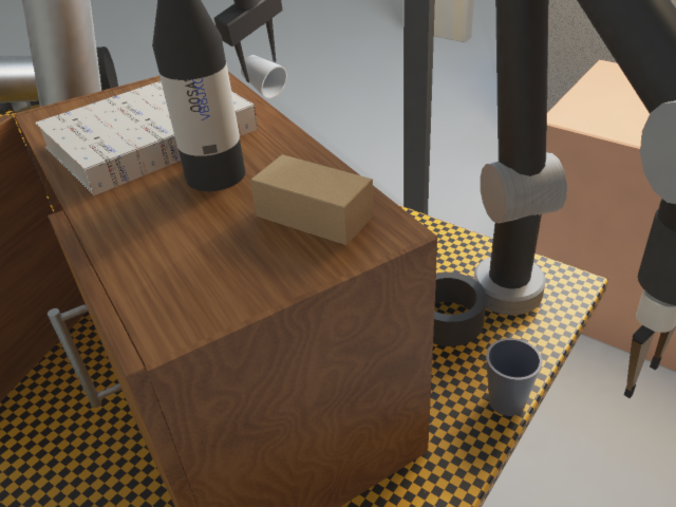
The additional distance from the camera to the point at x=486, y=239, beyond the box seen at x=314, y=199, is 51.7 centimetres.
As far as I can tell, the point at x=407, y=410 is 67.8 centimetres from the camera.
Between the point at x=279, y=492 and the box seen at x=314, y=199, the distance is 29.4 centimetres.
Of the point at x=342, y=425 and the point at x=470, y=363, the one sitting further away is the point at x=470, y=363.
The distance of the cup seen at x=511, y=364 from the point at x=250, y=409 is about 38.6 centimetres.
